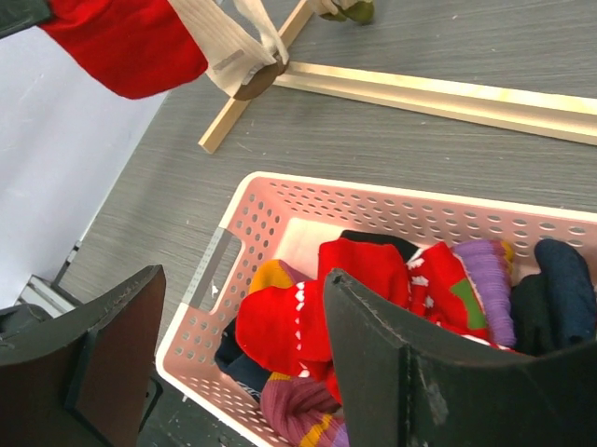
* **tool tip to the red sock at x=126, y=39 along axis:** 7.9 in
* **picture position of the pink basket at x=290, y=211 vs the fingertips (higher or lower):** higher
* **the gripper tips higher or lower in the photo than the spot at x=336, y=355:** higher
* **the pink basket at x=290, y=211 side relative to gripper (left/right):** right
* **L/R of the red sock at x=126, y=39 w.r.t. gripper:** left
